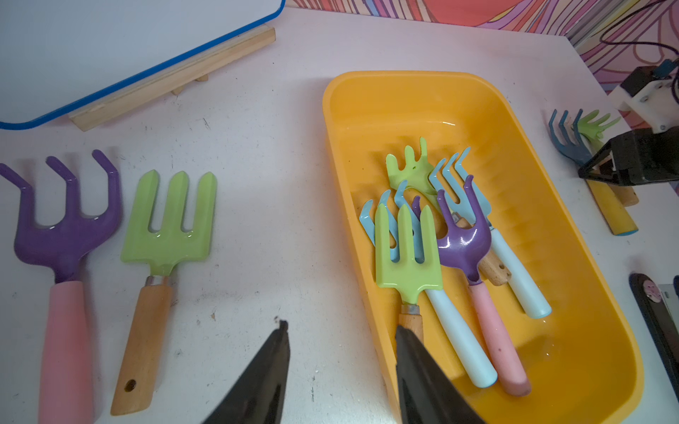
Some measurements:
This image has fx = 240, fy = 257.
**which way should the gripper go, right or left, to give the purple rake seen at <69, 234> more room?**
Right

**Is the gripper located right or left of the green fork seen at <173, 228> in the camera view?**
Right

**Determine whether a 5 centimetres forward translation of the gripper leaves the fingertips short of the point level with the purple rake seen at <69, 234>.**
Yes

